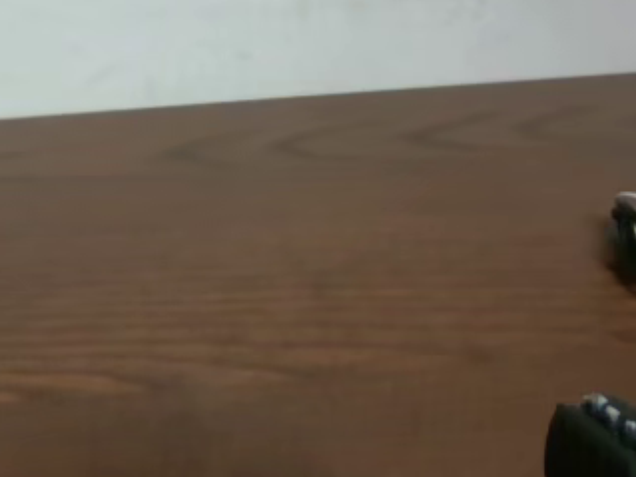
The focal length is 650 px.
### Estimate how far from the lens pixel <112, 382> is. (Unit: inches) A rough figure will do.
13

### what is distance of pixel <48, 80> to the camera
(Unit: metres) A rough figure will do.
0.57

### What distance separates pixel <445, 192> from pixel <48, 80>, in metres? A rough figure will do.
0.37

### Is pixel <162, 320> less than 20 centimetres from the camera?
no

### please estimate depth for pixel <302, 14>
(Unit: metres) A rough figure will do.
0.57

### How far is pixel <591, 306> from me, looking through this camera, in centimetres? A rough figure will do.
37

